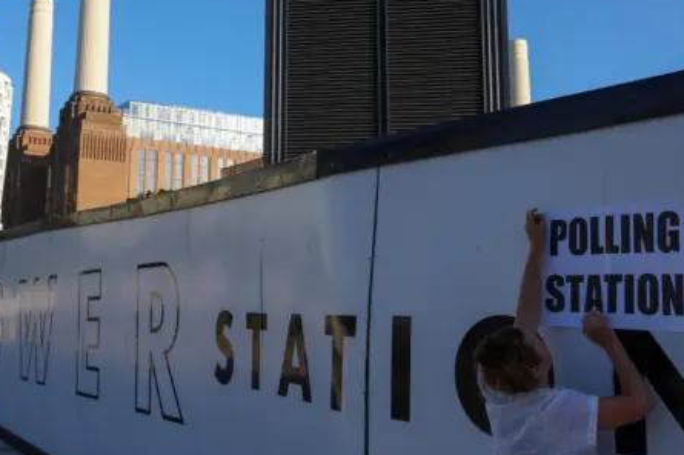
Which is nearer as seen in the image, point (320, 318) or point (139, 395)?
point (320, 318)

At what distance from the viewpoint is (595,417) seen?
7.95 feet

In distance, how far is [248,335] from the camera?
4575 mm

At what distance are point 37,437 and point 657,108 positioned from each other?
6.98m

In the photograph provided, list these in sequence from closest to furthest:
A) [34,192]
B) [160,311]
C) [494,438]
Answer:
[494,438] → [160,311] → [34,192]

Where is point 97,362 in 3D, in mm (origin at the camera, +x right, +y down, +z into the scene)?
(-1938, 1066, 6536)

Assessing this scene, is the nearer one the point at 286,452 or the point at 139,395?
the point at 286,452

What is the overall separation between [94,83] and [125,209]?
42301 mm

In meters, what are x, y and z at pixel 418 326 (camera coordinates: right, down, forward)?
(0.31, 0.40, 3.39)

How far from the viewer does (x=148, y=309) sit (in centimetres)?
576

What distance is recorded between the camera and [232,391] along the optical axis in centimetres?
465

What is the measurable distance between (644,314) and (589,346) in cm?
22

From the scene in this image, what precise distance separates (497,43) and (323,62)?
1754 millimetres

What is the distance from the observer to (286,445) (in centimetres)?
413

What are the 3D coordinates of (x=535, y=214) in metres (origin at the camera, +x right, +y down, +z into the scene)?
(0.66, -0.05, 2.86)

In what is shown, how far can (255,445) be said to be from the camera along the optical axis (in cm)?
440

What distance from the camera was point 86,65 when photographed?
150 ft

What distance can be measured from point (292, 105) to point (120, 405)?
402 cm

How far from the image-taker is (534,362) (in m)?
2.43

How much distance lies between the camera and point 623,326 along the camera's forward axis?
8.55 ft

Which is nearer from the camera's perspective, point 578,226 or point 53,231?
point 578,226

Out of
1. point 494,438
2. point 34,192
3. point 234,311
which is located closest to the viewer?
point 494,438

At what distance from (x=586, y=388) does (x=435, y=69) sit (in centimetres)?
595
